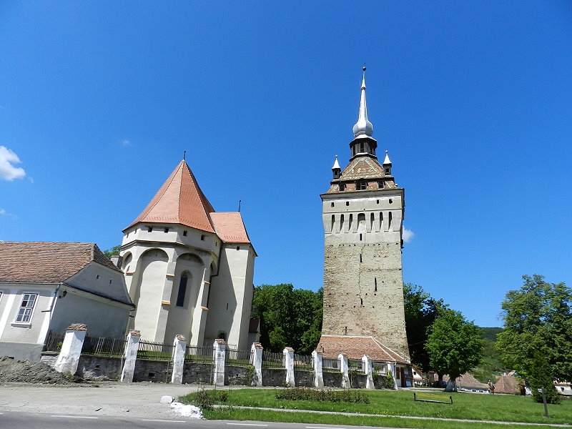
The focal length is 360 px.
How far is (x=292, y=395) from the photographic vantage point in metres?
12.9

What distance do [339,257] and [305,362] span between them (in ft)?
54.7

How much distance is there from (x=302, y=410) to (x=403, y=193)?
93.9 ft

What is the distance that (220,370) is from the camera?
16719mm

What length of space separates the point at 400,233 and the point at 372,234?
2.64 metres

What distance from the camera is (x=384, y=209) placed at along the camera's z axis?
35.7m

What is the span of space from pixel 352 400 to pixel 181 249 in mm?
16997

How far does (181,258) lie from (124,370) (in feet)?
38.6

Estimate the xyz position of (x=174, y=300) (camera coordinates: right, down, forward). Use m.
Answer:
(-7.91, 6.13, 25.67)

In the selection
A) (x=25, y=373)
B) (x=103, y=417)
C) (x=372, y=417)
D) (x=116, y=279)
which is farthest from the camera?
(x=116, y=279)

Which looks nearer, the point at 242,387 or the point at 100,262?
the point at 242,387

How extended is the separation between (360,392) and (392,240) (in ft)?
67.4

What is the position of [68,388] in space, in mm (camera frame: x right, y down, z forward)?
(-8061, 6468, 13398)

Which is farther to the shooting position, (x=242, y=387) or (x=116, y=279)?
(x=116, y=279)

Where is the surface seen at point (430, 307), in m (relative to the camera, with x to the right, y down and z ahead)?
(17.02, 10.97, 42.41)

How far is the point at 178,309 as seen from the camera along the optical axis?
2572 cm

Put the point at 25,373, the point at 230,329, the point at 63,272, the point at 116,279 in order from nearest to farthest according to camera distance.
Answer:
the point at 25,373 < the point at 63,272 < the point at 116,279 < the point at 230,329

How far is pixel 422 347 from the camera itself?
38.6 meters

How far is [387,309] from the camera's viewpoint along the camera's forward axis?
32156mm

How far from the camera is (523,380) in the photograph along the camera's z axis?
32094 mm

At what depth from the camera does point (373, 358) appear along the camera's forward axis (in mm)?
27438

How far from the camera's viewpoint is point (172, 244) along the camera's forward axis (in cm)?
2622

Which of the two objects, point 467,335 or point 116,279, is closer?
point 116,279
